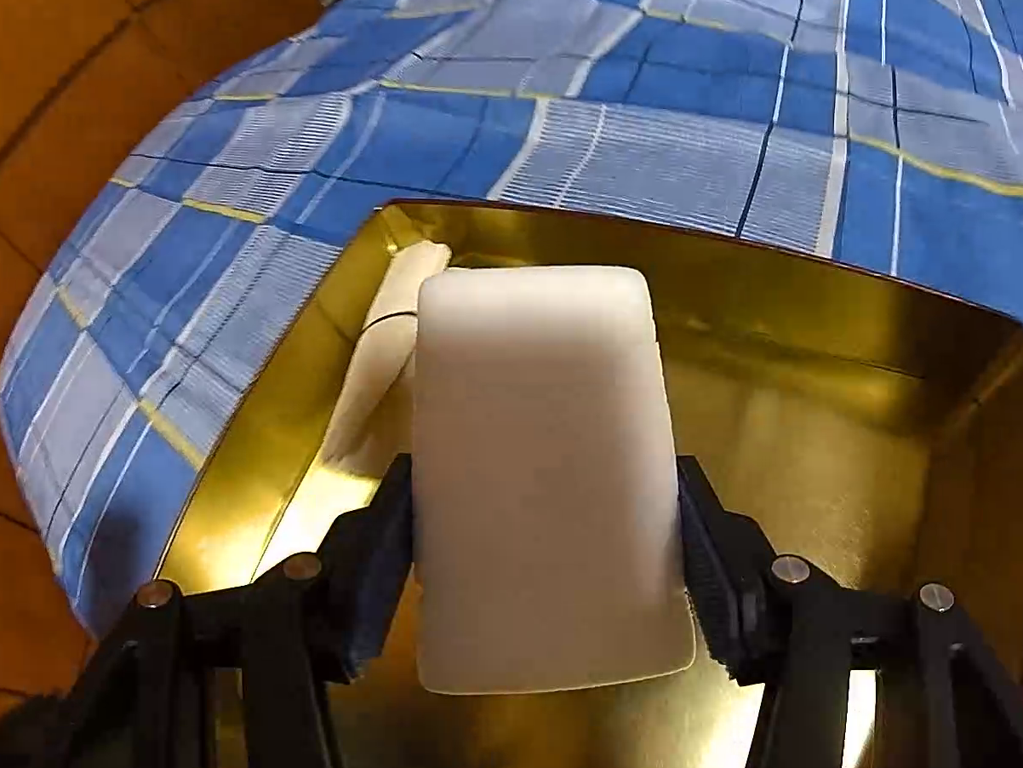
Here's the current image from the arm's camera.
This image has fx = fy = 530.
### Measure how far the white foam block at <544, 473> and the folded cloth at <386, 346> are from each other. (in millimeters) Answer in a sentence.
The estimated distance from the folded cloth at <386, 346> to the white foam block at <544, 473> is 126 mm.

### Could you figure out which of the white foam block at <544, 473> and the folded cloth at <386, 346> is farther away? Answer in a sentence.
Of the white foam block at <544, 473> and the folded cloth at <386, 346>, the one with the larger depth is the folded cloth.

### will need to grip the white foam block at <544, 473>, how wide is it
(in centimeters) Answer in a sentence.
The width of the white foam block at <544, 473> is 5.4 cm.

